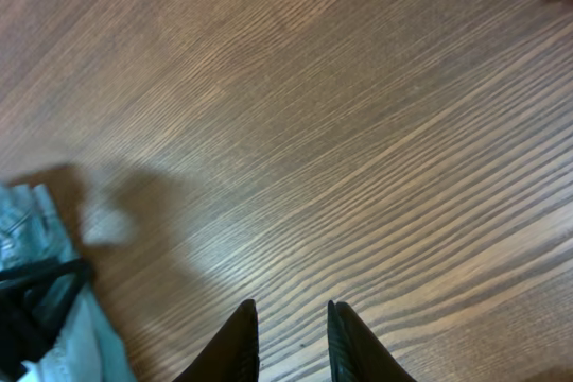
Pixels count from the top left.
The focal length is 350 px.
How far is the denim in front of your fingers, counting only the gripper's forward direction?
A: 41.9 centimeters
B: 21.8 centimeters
B

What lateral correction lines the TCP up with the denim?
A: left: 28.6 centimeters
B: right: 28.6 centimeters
A

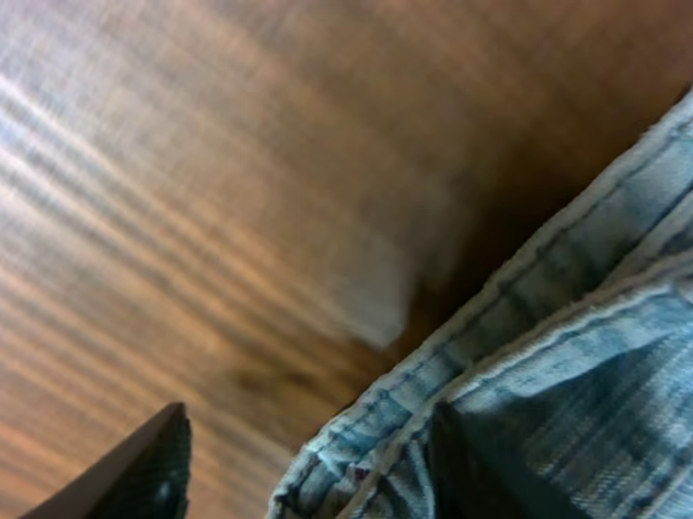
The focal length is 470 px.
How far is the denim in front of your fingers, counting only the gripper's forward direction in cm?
0.7 centimeters

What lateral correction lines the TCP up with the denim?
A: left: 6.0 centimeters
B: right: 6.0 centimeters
B

